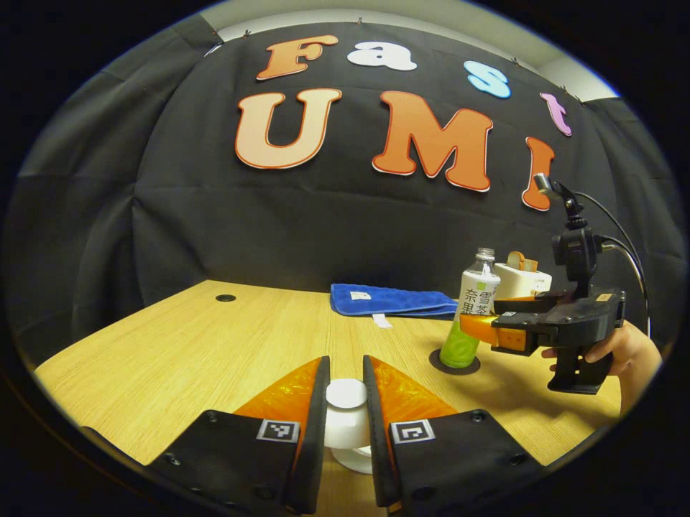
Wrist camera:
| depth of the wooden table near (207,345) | 31 centimetres |
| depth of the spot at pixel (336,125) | 56 centimetres |
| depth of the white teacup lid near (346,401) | 9 centimetres |
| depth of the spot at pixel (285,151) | 58 centimetres |
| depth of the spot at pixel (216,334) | 35 centimetres |
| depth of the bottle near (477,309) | 28 centimetres |
